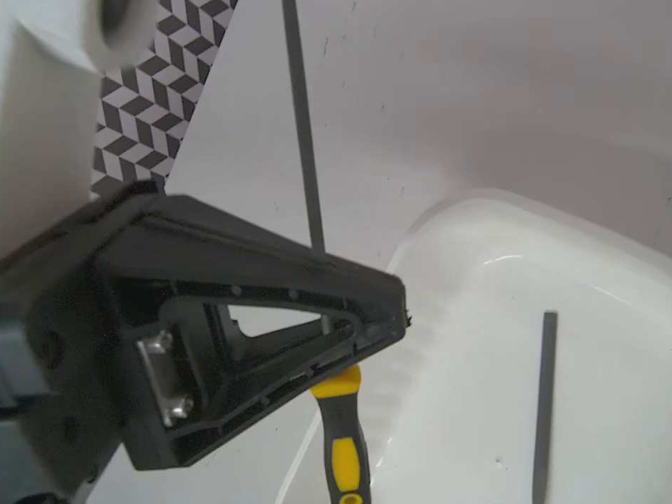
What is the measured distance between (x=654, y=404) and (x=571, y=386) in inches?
1.43

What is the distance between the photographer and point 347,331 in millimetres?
140

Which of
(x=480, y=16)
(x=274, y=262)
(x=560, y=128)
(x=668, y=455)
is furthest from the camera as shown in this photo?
(x=480, y=16)

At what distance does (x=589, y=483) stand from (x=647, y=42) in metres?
0.23

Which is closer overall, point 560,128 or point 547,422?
point 547,422

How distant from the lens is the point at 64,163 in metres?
0.12

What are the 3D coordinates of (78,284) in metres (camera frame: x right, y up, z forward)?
(-0.058, -0.007, 0.107)

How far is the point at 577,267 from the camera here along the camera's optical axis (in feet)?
0.85

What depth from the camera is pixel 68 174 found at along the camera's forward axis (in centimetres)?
12.2

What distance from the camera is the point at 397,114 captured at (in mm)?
366

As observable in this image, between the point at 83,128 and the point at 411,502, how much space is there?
0.26 metres

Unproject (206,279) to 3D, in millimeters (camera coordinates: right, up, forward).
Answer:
(-32, -6, 118)

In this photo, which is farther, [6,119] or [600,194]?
[600,194]

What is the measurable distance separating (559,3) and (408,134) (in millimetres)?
124

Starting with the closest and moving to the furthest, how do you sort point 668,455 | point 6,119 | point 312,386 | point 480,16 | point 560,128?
point 6,119
point 312,386
point 668,455
point 560,128
point 480,16

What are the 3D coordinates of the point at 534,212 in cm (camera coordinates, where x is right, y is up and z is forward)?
(10.5, 1.9, 25.0)

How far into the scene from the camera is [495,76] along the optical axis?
0.32 meters

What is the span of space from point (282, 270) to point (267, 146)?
347mm

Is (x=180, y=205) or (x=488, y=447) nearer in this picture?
(x=180, y=205)

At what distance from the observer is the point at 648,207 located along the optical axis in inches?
9.78

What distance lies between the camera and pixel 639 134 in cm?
26.1

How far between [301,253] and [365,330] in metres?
0.03

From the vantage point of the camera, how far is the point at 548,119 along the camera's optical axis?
0.29 metres
